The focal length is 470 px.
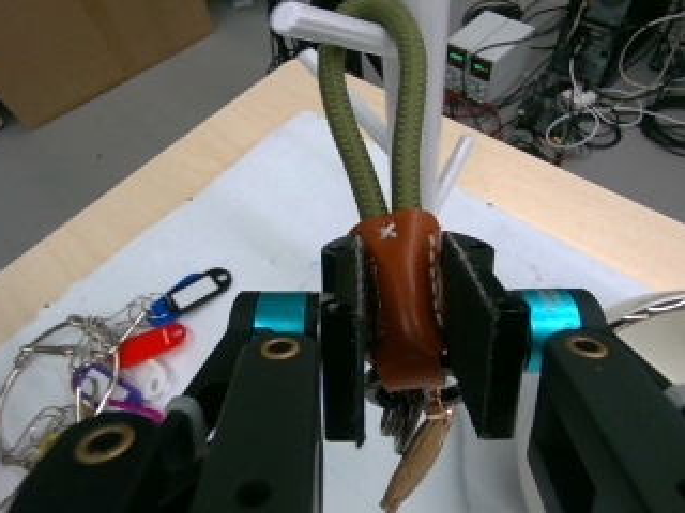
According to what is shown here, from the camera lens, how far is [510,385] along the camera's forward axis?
0.076 meters

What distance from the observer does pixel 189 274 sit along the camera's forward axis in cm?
33.7

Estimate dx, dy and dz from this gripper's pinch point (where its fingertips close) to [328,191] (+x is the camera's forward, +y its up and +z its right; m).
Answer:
(0.253, 0.058, -0.023)

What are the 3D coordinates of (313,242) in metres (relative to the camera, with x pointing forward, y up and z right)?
(0.339, 0.010, -0.021)

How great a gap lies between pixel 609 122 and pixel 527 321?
4.610 feet

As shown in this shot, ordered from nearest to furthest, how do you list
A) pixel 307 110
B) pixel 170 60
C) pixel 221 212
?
1. pixel 221 212
2. pixel 307 110
3. pixel 170 60

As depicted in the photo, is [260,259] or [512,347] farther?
[260,259]

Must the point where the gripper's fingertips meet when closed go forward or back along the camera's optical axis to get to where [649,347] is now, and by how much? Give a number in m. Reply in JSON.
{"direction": "forward", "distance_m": 0.071}

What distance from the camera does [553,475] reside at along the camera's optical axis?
0.219 ft

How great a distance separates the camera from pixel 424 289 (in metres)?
0.097

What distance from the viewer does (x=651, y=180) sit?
1137 mm

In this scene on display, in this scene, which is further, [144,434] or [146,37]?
[146,37]

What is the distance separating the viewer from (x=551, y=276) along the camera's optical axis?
29.9cm

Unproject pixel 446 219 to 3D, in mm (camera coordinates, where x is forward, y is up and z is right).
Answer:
(335, 27, 75)

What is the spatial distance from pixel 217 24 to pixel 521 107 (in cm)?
124.6

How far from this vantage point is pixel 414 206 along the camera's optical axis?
109 mm

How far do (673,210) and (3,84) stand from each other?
76.31 inches

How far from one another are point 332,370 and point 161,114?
1.678 meters

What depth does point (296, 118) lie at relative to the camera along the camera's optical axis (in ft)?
1.376

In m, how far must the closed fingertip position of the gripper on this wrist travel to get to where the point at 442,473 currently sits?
0.175

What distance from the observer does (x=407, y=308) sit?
95 mm

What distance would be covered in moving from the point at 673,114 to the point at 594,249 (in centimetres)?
120.5

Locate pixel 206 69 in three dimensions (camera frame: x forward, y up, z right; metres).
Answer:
(1.680, 0.674, -0.488)

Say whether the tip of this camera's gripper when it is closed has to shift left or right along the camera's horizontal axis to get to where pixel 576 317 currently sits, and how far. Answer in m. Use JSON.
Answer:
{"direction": "right", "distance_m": 0.028}

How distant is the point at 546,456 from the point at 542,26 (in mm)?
1767

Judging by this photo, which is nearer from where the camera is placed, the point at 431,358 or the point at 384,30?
the point at 431,358

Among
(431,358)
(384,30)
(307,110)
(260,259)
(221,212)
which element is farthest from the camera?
(307,110)
